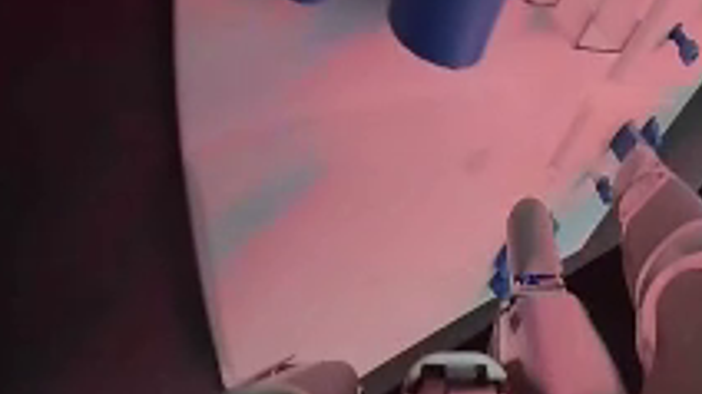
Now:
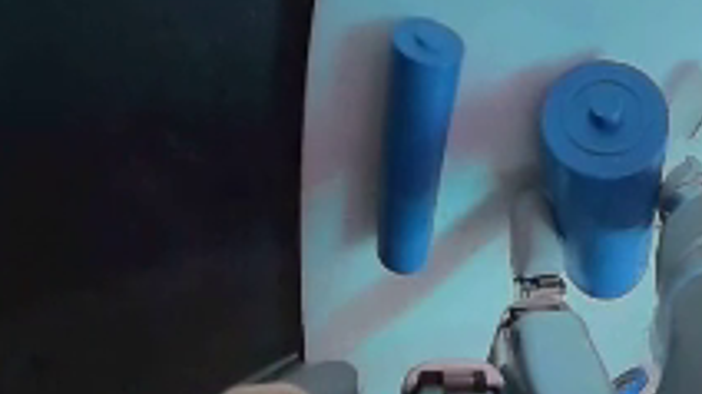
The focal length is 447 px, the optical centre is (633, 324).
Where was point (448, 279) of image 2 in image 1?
[339, 43]
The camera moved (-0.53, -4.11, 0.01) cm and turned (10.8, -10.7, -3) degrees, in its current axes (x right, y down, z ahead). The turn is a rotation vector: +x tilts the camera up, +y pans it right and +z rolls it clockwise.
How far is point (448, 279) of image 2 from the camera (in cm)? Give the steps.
Same point in image 1: (339, 43)
Lens distortion: too large to triangulate
Depth ~ 14.4 cm
